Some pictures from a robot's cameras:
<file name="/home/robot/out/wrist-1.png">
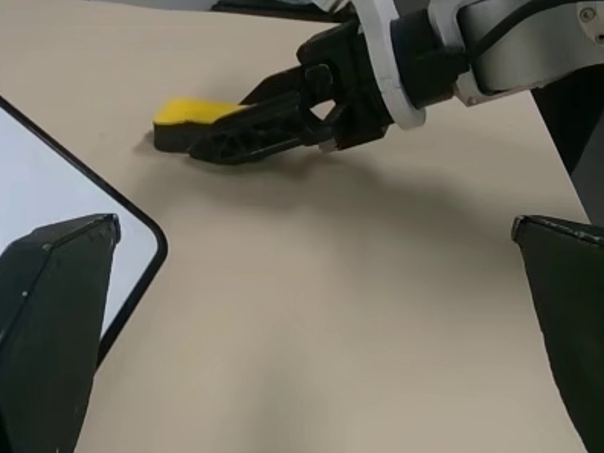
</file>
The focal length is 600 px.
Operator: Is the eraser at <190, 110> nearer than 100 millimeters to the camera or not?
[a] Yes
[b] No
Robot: b
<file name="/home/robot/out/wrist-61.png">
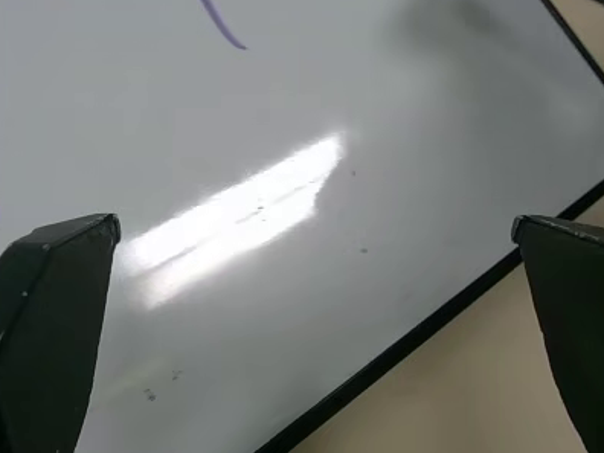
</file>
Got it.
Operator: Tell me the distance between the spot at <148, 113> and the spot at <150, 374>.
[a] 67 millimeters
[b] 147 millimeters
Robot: a
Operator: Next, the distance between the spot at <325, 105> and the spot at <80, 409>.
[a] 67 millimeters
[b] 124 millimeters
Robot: b
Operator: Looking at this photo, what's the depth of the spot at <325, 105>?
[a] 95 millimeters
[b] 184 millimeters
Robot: b
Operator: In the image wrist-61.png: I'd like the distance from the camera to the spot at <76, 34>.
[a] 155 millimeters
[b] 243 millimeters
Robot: a
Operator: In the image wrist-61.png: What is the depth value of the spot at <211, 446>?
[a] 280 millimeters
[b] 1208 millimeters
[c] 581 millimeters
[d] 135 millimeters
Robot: d
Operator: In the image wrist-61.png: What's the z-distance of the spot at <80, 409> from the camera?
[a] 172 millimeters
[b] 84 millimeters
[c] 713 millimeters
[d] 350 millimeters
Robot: b
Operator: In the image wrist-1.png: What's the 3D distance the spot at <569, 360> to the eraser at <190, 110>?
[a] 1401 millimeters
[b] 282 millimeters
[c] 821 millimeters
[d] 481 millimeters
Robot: b
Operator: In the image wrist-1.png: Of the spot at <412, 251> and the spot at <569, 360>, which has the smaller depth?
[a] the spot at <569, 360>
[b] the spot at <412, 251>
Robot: a
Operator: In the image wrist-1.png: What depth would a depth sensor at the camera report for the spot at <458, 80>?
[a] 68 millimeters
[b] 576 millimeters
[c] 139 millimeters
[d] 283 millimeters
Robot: d
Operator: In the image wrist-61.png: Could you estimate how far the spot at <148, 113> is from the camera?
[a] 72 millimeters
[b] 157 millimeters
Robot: b
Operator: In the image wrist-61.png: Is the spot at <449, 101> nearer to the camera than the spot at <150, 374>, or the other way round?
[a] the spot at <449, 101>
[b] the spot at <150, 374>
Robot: b
